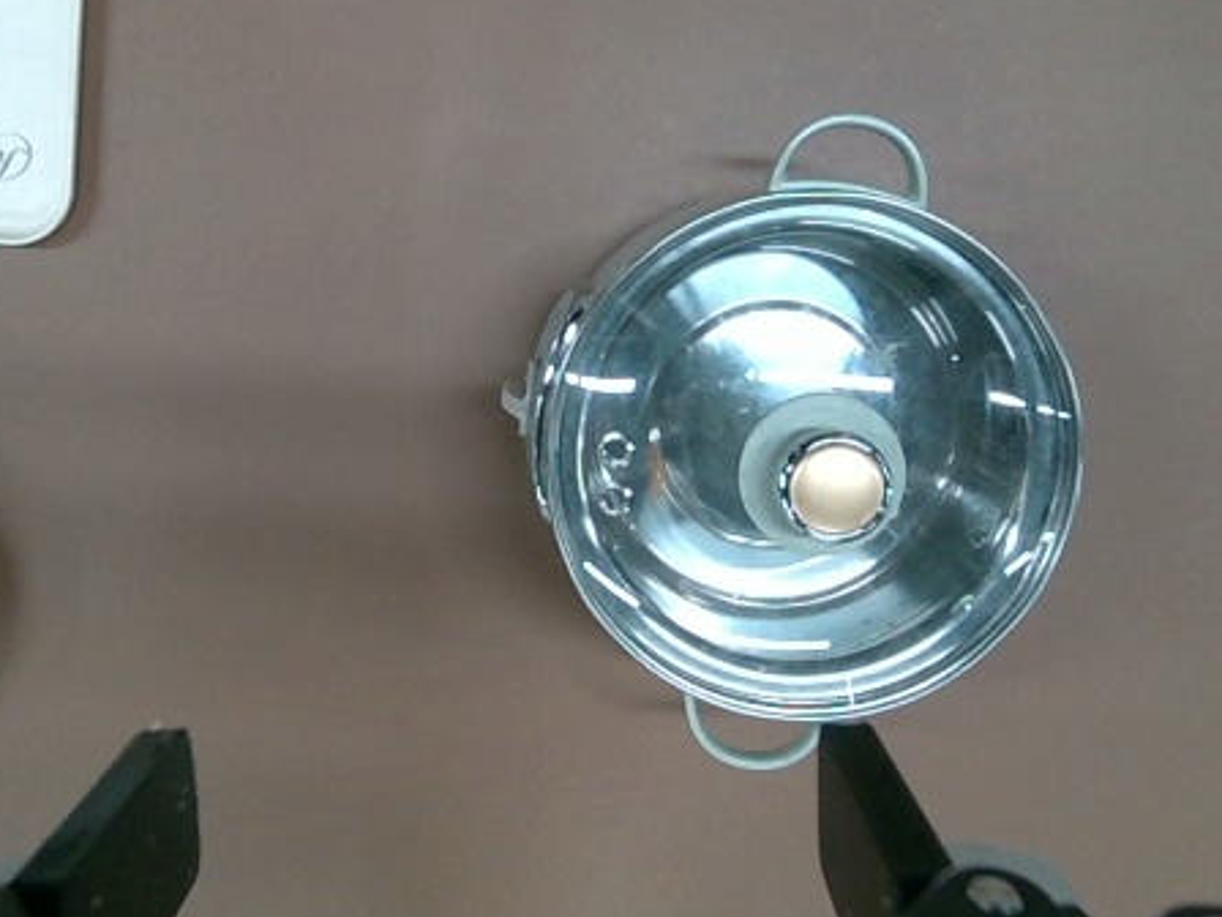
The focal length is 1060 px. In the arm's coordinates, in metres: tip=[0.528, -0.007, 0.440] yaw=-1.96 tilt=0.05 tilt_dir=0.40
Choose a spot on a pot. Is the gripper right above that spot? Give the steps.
Pot: at (797, 416)
Going straight down, the gripper lands at: (570, 431)
Gap right in the image ≈ 0.095 m
Gap up in the image ≈ 0.012 m
Image right, in the arm's axes = (cos(yaw), sin(yaw)) = (cos(-1.96), sin(-1.96)) = (-0.379, -0.925)
Image up, in the arm's axes = (-sin(yaw), cos(yaw)) = (0.925, -0.379)
Move = gap right * image right + gap up * image up = 0.095 * (-0.379, -0.925) + 0.012 * (0.925, -0.379) = (-0.025, -0.092) m
New position = tip + move = (0.528, -0.007) + (-0.025, -0.092) = (0.503, -0.099) m
Length of the move = sqrt((-0.025)^2 + (-0.092)^2) = 0.095 m
Lined up (within 0.02 m)? 0.095 >= 0.02, so no
